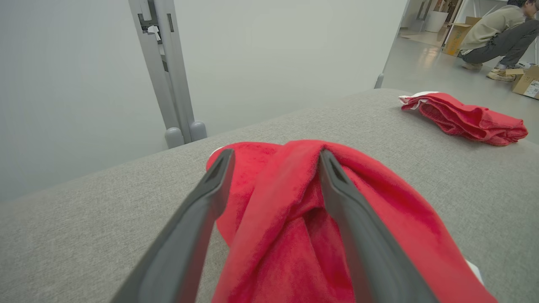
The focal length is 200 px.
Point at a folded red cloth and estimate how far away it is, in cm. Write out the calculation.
Position in the image: (463, 118)
Opposite edges: (456, 135), (467, 104)
Size in pixels = √((467 - 456)² + (135 - 104)²) = 33 px
Physical size ≈ 5.1 cm
Distance = focal length · physical size / size in pixels = 200 · 5.1 / 33 = 30.9 cm
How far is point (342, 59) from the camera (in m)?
0.766
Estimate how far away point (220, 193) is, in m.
0.081
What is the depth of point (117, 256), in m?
0.154
